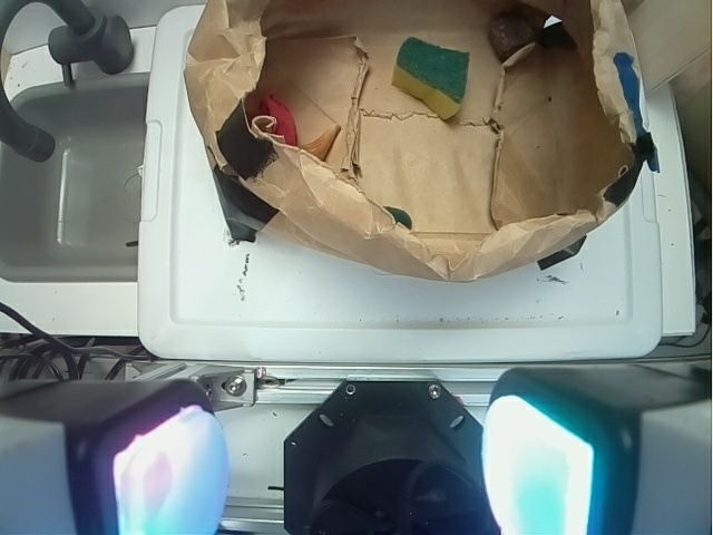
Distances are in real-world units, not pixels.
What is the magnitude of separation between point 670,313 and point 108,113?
537 millimetres

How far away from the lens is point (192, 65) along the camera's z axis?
0.651 feet

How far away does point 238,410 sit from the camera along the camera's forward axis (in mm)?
283

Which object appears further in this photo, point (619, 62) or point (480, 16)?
point (480, 16)

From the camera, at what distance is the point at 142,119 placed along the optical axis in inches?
14.08

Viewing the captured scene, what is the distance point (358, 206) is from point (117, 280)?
0.252 metres

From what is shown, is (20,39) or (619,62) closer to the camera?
(619,62)

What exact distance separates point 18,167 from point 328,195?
1.224ft

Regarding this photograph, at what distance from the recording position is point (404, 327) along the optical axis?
0.277 meters

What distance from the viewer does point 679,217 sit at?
0.901ft

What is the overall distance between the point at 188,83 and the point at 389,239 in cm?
14.3

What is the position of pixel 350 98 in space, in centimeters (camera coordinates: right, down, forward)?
(0.9, -13.7, 28.4)

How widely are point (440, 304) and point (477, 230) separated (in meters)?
0.063

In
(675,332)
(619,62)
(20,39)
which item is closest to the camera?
(619,62)

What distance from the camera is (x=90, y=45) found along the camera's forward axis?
0.283 metres

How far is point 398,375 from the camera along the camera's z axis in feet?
0.905

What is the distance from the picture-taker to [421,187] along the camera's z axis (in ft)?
0.914

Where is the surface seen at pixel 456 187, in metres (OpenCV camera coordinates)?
(0.089, -0.065, 0.278)

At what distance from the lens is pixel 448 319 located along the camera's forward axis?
276 millimetres

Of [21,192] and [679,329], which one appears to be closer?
[679,329]

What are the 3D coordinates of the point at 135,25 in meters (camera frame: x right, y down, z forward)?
(-0.191, -0.233, 0.320)

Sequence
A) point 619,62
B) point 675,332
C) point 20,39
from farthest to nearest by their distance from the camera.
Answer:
1. point 20,39
2. point 675,332
3. point 619,62

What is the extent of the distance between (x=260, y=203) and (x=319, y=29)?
18.2 centimetres
